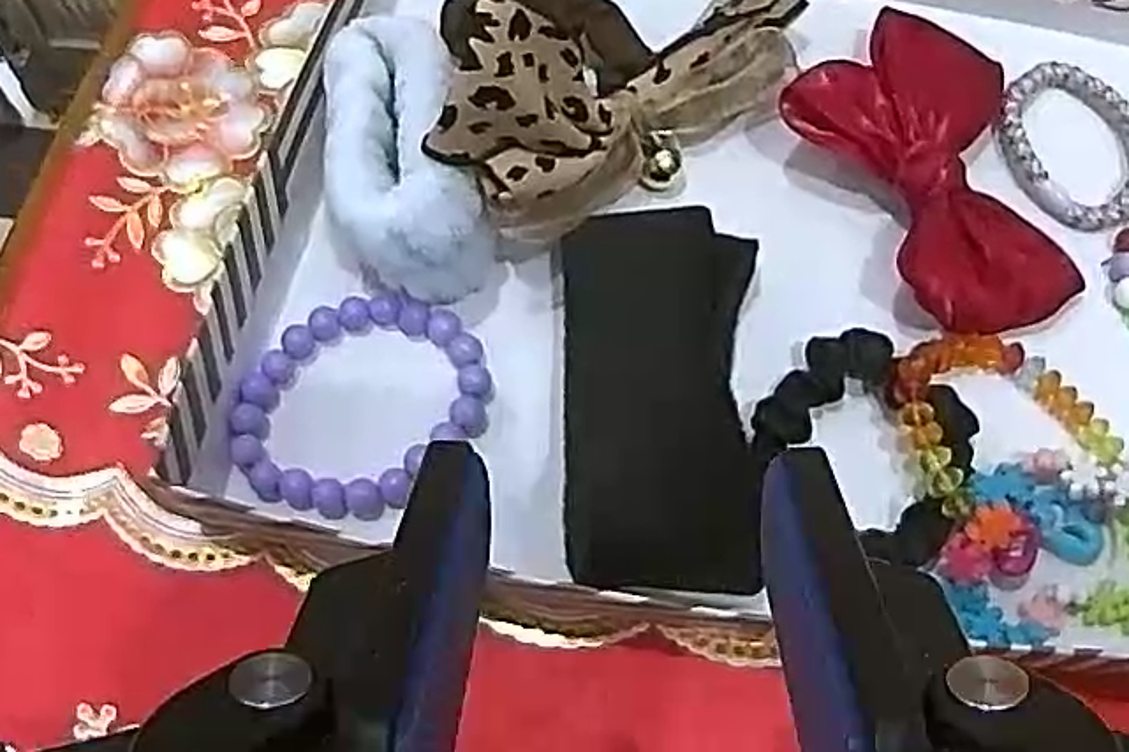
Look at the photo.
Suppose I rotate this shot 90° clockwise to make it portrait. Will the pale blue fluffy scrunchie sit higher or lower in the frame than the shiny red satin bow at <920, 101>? Higher
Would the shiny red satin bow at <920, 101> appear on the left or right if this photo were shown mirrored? Left
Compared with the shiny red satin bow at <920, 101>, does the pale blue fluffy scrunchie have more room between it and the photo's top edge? Yes
